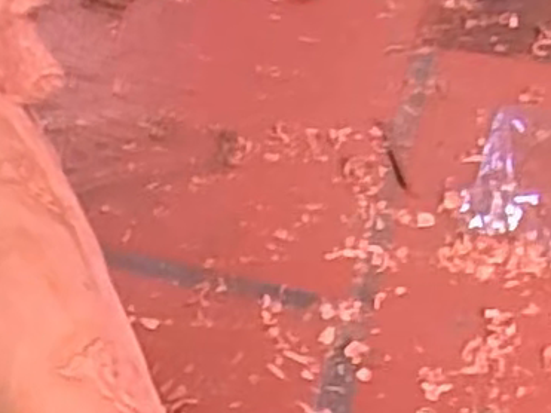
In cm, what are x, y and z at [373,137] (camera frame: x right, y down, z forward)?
(7.7, -5.5, 73.0)

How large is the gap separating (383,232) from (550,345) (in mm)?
137

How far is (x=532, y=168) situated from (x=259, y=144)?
0.676ft

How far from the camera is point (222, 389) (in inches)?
23.77

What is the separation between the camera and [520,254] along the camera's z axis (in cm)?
65.9

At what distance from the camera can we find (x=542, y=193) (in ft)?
2.201

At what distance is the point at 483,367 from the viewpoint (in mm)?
612

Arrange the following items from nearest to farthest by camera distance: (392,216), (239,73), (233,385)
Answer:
(233,385) → (392,216) → (239,73)

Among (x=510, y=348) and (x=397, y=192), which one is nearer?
(x=510, y=348)

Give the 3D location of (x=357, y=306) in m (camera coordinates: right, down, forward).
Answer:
(0.056, 0.069, 0.641)

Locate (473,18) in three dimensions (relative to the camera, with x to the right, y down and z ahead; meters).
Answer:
(0.176, -0.169, 0.834)

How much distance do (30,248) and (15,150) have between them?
71mm

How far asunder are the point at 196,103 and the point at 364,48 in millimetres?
155

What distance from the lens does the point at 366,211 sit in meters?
0.687

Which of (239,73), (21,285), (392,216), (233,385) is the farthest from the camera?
(239,73)

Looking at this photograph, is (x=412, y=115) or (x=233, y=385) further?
(x=412, y=115)

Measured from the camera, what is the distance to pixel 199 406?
1.953 ft

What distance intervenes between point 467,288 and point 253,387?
16.7 centimetres

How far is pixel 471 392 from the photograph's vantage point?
1.971ft

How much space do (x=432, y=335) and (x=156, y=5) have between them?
1.328 ft

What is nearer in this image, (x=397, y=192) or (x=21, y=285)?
(x=21, y=285)

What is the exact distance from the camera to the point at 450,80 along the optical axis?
774 mm

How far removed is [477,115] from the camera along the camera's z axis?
29.40 inches
